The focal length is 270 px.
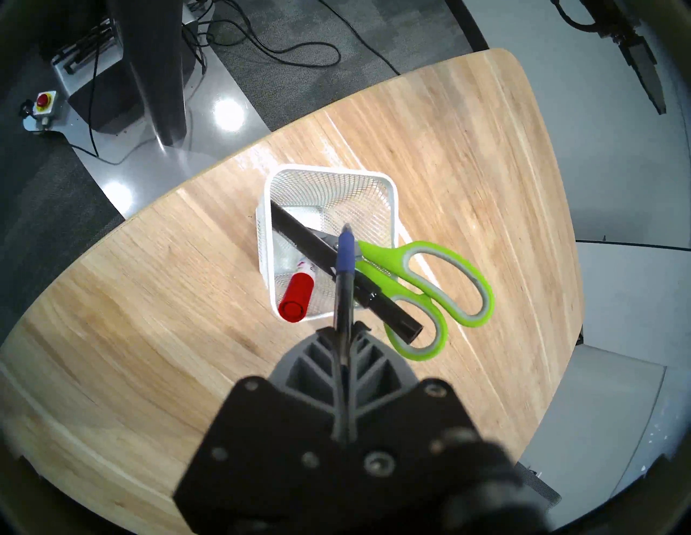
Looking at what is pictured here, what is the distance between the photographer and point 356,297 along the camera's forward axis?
17.4 cm

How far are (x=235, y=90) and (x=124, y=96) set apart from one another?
13.95 inches

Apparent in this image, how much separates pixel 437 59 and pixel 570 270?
4.422ft

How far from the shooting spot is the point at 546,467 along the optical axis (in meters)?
1.651

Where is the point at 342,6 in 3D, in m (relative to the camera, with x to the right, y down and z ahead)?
(0.000, -1.191, 1.033)

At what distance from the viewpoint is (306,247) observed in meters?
0.195

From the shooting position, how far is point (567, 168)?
5.184 ft

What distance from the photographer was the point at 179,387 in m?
0.230

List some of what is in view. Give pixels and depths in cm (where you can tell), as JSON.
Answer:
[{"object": "blue pen", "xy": [345, 258], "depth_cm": 15.1}, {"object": "white mesh pen holder", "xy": [329, 171]}, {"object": "black marker", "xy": [318, 247], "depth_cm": 19.2}, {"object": "red-capped marker", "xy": [297, 298], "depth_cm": 15.6}, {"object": "scissors", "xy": [430, 287], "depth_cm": 17.2}]

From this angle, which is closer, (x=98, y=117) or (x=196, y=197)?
(x=196, y=197)

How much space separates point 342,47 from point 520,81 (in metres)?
0.909

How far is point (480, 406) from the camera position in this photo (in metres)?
0.488

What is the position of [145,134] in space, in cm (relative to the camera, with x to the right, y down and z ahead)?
(-60.5, -38.9, 70.5)

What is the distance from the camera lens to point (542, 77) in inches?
51.96

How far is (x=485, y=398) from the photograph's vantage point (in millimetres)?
493

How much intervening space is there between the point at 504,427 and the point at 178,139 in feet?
4.003

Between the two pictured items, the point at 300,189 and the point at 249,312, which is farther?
the point at 249,312

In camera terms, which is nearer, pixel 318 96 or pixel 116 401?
pixel 116 401
